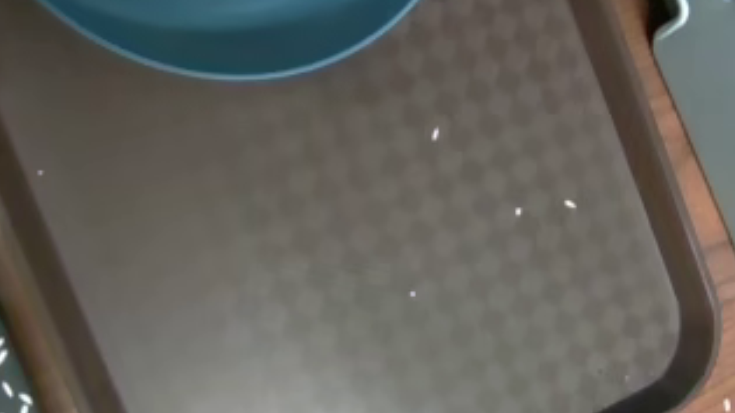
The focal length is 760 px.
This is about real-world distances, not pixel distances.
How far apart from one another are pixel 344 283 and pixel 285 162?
0.06 metres

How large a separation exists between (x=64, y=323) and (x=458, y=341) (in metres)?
0.18

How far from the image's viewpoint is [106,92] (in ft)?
1.10

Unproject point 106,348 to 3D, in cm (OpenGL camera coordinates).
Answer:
(-11.1, -6.1, -32.5)

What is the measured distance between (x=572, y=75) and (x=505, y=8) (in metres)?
0.05

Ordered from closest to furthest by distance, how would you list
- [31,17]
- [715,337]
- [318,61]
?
[318,61] → [31,17] → [715,337]

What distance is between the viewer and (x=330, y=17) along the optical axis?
34.2 centimetres

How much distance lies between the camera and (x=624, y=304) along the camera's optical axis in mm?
386

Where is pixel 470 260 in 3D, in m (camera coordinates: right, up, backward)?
(0.050, -0.026, -0.367)

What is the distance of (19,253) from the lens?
31.8cm

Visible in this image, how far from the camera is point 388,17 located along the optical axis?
12.60 inches

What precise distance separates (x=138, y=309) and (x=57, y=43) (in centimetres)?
11.9

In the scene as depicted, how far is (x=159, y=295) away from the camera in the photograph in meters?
0.33

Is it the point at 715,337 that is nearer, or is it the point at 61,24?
the point at 61,24

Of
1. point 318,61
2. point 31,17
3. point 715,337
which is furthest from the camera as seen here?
point 715,337

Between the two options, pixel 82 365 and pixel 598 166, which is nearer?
pixel 82 365

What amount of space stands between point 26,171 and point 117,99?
0.05 meters

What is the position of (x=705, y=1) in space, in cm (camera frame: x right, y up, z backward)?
(16.1, 9.8, -35.9)

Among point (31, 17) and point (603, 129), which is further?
point (603, 129)

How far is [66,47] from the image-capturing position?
0.33 m

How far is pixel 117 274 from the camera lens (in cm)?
32.9

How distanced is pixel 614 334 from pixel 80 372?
25.6 cm

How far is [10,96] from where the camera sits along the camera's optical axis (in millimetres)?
325
